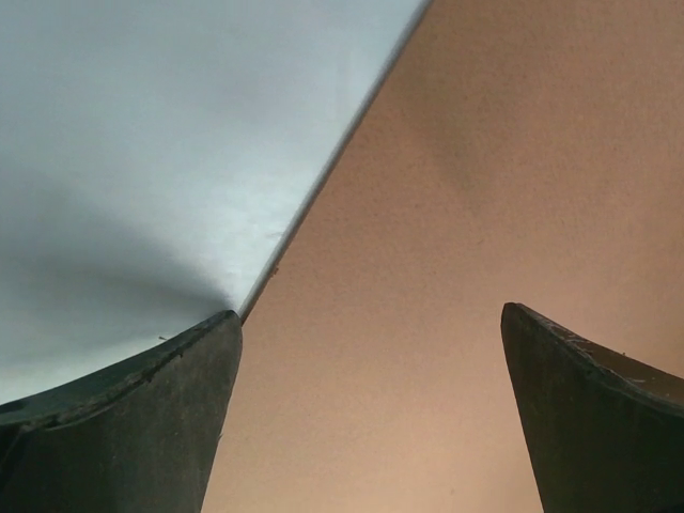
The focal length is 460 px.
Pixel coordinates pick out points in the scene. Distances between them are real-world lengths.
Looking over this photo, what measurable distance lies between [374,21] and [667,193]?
16.2 cm

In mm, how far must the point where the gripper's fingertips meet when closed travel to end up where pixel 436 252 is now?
39

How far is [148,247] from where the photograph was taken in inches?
4.65

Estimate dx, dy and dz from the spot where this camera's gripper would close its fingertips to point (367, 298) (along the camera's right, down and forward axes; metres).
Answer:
(0.001, -0.003, 0.020)

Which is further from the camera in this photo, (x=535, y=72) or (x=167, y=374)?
(x=535, y=72)

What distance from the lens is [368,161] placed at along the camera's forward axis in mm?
142

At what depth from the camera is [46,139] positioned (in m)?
0.091

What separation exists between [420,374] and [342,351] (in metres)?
0.041

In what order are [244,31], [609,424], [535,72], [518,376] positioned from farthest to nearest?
[535,72], [518,376], [244,31], [609,424]

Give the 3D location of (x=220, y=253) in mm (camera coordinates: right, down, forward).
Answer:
(-34, -1, 133)

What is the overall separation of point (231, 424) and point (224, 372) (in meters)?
0.047

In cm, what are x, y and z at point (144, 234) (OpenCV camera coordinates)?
(-4.8, -0.5, 11.5)

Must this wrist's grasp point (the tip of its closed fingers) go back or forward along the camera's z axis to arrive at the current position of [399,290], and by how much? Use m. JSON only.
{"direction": "forward", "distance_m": 0.023}

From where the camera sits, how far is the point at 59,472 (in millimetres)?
68

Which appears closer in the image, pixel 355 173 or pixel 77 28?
pixel 77 28

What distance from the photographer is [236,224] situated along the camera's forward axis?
130 mm

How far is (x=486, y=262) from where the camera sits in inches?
7.07

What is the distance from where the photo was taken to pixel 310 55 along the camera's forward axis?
0.112 m

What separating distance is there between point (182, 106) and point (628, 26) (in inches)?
5.93

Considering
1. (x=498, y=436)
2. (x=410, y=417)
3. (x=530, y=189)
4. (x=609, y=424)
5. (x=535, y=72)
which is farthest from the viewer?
(x=498, y=436)

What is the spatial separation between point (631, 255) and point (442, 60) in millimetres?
139

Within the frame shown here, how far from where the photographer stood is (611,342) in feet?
0.759

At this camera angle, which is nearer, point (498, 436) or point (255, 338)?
point (255, 338)

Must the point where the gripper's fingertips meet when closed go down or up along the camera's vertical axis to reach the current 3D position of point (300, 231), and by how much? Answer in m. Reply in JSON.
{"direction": "up", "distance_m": 0.026}

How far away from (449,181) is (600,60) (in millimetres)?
68

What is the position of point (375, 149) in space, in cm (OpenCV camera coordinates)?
(1.1, -3.3, 14.2)

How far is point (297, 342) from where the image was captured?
16.8cm
